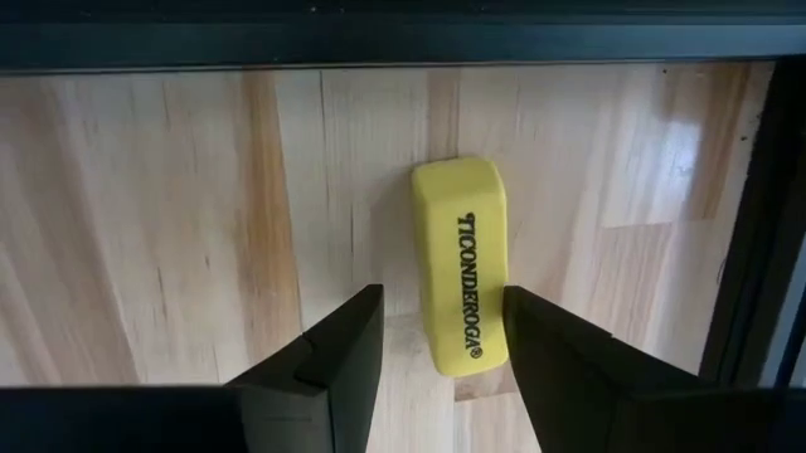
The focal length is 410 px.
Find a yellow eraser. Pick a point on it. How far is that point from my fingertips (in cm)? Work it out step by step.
Where the fingertips would meet: pixel (444, 301), depth ≈ 11.0 cm
Yellow eraser: pixel (460, 269), depth ≈ 10.5 cm
Forward = object depth - fingertip depth = 10.5 - 11.0 = -0.5 cm
Right of the fingertips ≈ 0.4 cm
Down from the fingertips ≈ -0.9 cm
Total distance = sqrt(forward^2 + right^2 + down^2) = sqrt((-0.5)^2 + 0.4^2 + (-0.9)^2) = 1.1 cm
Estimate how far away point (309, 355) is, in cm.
6.7
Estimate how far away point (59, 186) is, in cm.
9.2
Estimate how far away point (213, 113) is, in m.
0.10
